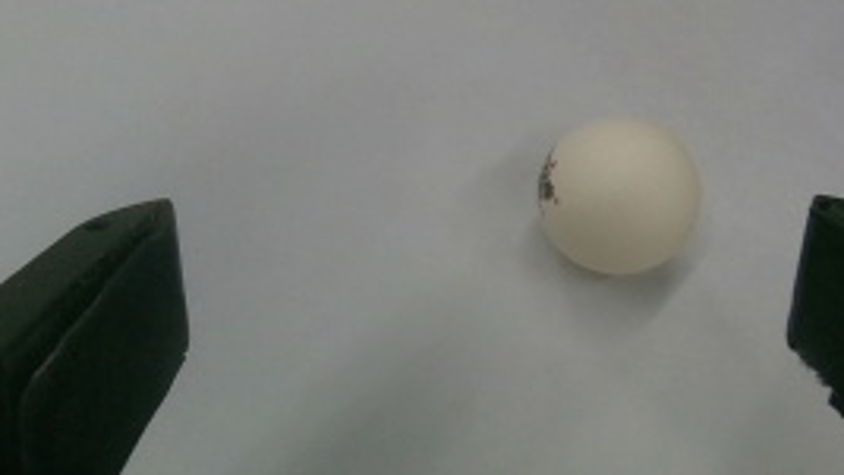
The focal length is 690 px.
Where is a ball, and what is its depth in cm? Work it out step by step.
Pixel: (615, 193)
Opposite edges: (540, 196), (700, 196)
Size in the image = 700 - 540 = 160 px
True size: about 3.8 cm
Depth = focal length * true size / size in the image = 690 * 3.8 / 160 = 16.4 cm
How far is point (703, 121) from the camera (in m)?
0.225
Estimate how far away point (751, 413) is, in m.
0.162
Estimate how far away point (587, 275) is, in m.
0.182
